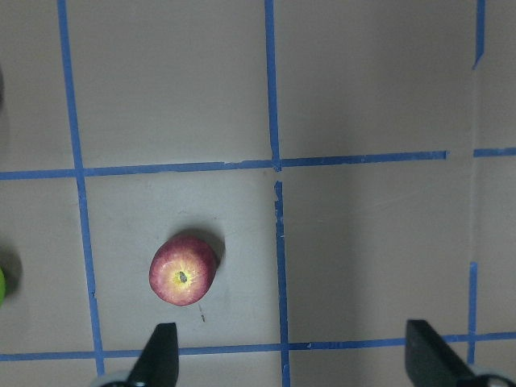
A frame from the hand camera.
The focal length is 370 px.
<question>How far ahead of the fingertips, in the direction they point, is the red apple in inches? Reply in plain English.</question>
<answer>9.5 in or so.</answer>
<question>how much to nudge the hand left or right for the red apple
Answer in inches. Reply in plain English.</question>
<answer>About 3.9 in left, I think.</answer>
